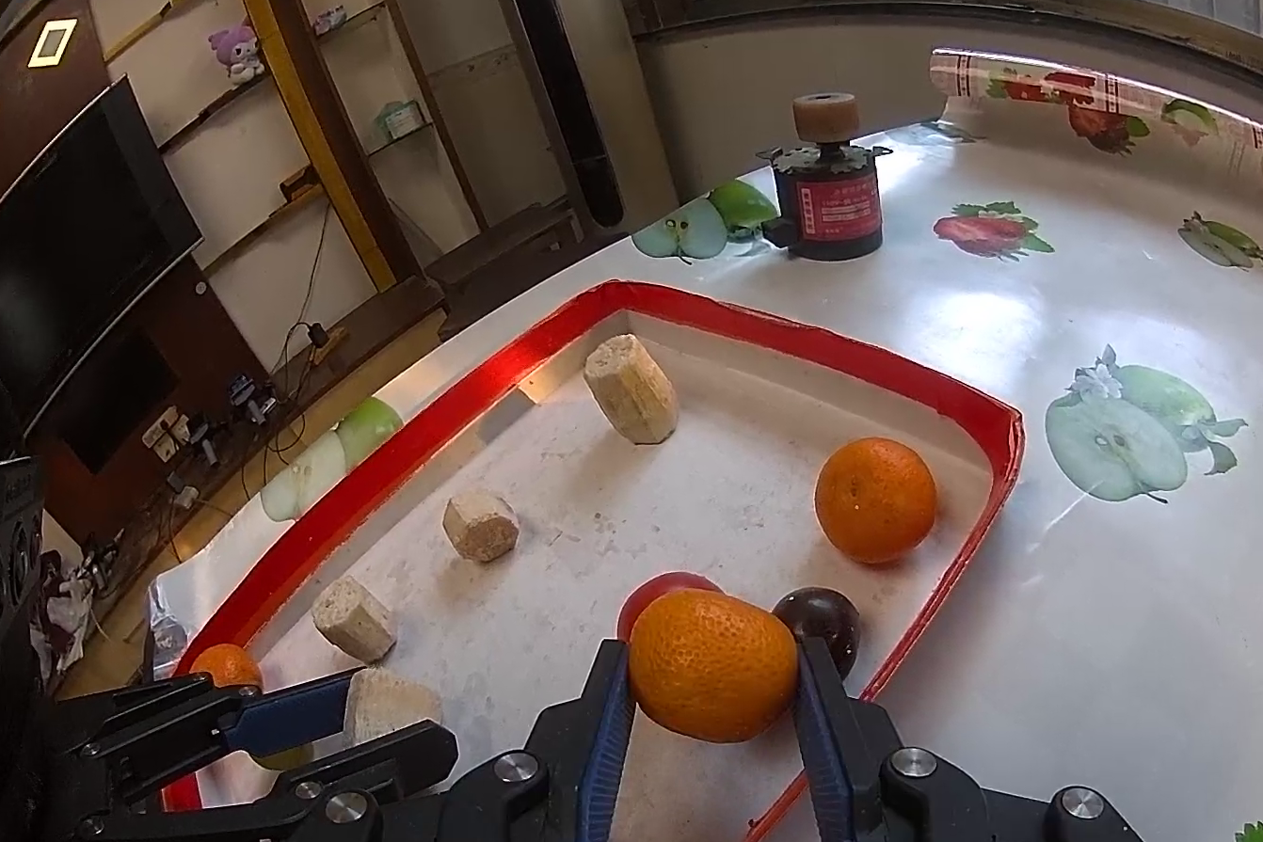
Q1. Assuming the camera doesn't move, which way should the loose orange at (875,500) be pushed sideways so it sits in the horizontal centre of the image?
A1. left

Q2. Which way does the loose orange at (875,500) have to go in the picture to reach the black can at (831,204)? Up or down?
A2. up

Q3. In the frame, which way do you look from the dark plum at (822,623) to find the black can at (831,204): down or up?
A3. up

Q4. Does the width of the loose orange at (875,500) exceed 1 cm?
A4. yes

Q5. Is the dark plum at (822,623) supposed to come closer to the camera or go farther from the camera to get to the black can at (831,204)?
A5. farther

